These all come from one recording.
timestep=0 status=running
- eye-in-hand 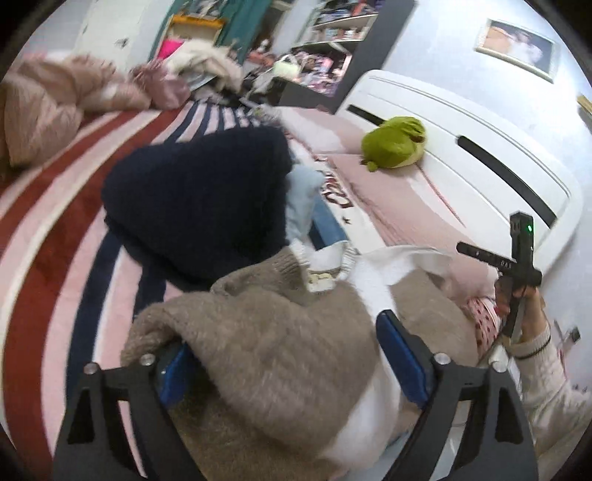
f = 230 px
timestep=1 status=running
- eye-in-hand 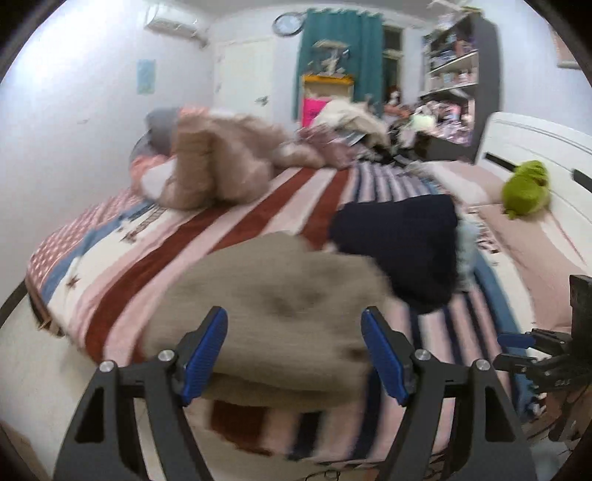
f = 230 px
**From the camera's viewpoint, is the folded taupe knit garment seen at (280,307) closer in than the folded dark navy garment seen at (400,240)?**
Yep

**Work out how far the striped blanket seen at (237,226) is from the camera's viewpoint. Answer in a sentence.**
I'd estimate 0.537 m.

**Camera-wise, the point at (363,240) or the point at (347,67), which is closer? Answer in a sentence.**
That's the point at (363,240).

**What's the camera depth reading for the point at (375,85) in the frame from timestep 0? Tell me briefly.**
Roughly 1.083 m from the viewpoint.

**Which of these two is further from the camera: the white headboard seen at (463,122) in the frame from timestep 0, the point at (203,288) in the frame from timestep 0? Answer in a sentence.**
The white headboard seen at (463,122) in the frame from timestep 0 is the farther one.

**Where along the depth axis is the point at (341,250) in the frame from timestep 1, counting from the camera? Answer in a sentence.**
Its depth is about 0.457 m.

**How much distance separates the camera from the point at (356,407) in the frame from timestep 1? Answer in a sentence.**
Its depth is about 0.210 m.

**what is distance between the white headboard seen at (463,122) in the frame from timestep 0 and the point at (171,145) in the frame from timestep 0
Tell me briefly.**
About 1.057 m apart.

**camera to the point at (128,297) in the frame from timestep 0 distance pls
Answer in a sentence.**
It's roughly 0.191 m from the lens.

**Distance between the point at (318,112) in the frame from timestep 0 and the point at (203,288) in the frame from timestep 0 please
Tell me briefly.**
Around 1.336 m, point to point.

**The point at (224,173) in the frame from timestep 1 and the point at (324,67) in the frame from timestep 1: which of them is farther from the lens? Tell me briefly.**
Probably the point at (324,67) in the frame from timestep 1.

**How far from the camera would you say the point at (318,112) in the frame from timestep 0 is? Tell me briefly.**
Estimated at 1.204 m.

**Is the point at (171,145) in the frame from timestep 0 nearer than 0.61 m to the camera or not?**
Yep

